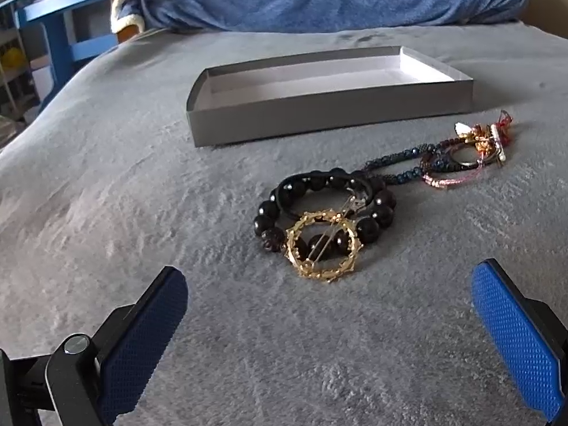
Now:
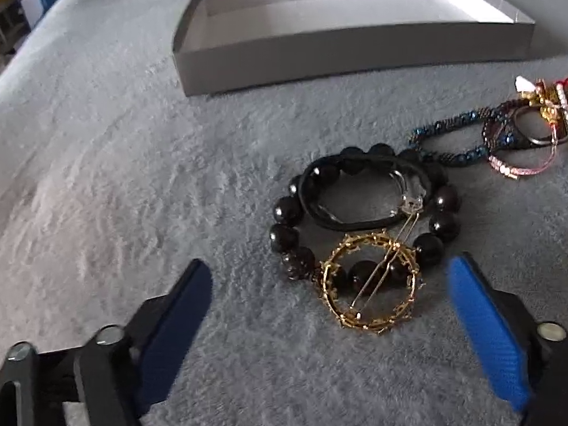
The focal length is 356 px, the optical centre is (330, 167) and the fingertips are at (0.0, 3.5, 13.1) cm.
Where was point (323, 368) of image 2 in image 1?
[287, 302]
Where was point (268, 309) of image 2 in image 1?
[250, 269]
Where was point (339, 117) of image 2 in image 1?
[311, 158]
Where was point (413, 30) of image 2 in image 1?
[374, 92]
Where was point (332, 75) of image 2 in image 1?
[308, 132]
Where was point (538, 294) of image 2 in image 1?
[457, 256]
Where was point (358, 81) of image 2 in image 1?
[328, 135]
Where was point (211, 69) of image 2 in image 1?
[216, 125]
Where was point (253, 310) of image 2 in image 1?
[239, 270]
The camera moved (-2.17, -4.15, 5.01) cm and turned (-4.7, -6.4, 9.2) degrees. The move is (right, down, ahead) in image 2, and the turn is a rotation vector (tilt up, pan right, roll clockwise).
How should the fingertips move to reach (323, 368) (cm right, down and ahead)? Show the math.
Same point in image 1: (287, 302)
Lens distortion: too large to triangulate
Depth ≈ 13.0 cm
Right of the camera ≈ -0.3 cm
Down from the camera ≈ 8.3 cm
Offset = (right, down, depth) − fingertips = (-0.3, 8.3, 13.0) − (0.0, 3.5, 13.1) = (-0.3, 4.8, -0.1) cm
Between the fingers? no
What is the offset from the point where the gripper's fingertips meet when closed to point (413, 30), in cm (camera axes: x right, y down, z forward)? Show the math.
Same point in image 1: (374, 92)
Lens distortion: too large to triangulate
Depth ≈ 23.6 cm
Right of the camera ≈ 6.0 cm
Down from the camera ≈ -9.8 cm
Offset = (right, down, depth) − fingertips = (6.0, -9.8, 23.6) − (0.0, 3.5, 13.1) = (6.0, -13.3, 10.5) cm
Between the fingers? no
